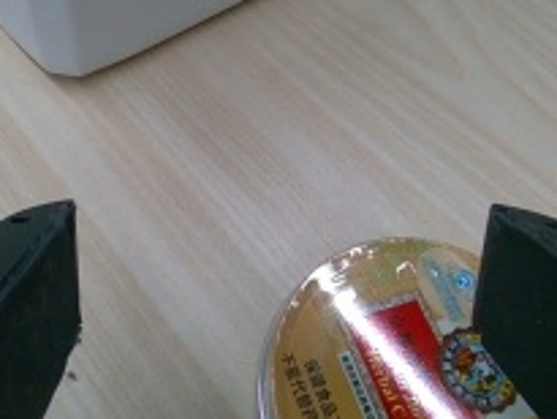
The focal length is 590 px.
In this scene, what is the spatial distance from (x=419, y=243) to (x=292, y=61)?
8.6 centimetres

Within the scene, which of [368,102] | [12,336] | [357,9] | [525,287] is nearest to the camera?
[12,336]

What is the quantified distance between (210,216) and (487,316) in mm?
87

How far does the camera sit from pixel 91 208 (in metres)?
0.162

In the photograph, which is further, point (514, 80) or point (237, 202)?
point (514, 80)

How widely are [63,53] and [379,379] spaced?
0.124 meters

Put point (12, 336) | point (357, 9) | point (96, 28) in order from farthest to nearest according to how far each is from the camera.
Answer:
point (357, 9) > point (96, 28) > point (12, 336)

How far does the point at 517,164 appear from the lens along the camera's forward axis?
0.197 meters

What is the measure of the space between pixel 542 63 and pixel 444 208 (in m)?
0.080

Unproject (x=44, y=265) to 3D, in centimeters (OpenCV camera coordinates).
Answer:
(-3.2, 0.8, 7.8)

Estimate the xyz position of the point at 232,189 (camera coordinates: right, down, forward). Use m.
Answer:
(-0.014, -0.006, 0.173)

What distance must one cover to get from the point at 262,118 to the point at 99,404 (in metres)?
0.098

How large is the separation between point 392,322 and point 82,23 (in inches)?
4.46

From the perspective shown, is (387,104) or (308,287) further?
(387,104)

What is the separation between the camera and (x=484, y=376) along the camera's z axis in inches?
5.23

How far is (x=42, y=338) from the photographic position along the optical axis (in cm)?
7.8

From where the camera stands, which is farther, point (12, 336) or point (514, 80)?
point (514, 80)

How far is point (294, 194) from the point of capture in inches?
6.94

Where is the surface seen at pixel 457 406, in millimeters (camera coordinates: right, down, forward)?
(37, 41, 128)

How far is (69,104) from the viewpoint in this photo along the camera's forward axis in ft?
0.582

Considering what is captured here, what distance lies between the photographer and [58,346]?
8.5cm

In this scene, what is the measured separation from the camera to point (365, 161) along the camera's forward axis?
187mm

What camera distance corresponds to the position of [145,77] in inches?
7.40
